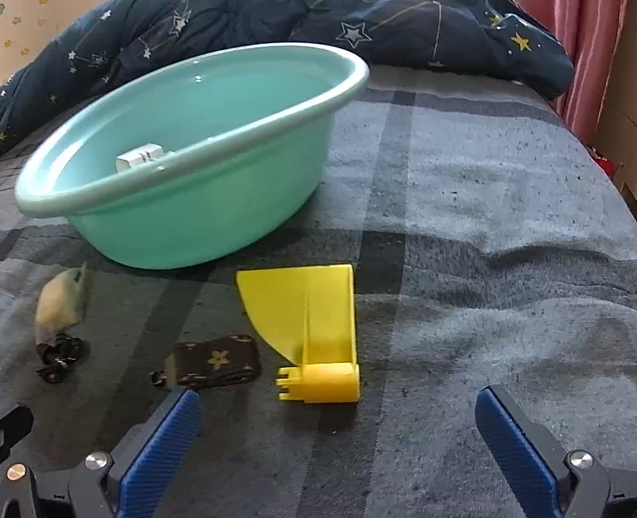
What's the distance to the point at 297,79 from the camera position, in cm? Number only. 27.4
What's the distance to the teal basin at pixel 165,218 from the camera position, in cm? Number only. 15.8
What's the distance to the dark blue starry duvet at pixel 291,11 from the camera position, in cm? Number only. 45.8
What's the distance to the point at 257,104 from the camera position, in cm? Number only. 30.6
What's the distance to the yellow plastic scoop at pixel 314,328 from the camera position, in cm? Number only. 15.8
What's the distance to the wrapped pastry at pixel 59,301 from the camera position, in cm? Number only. 18.3
